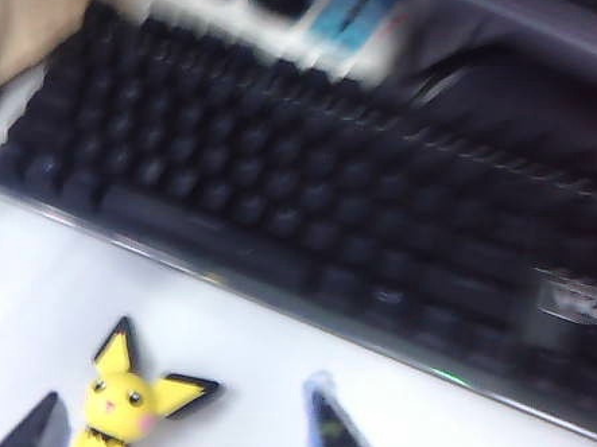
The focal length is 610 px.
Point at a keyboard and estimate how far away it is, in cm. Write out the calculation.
Location: (324, 197)
Opposite edges: (321, 326), (415, 102)
Apparent size = √((415 − 321)² + (326 − 102)²) = 243 px
Real size ≈ 12.9 cm
Distance from the camera = focal length × real size ÷ apparent size = 610 × 12.9 ÷ 243 = 32.4 cm
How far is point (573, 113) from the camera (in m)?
0.322
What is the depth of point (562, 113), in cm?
32.3
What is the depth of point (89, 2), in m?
0.383
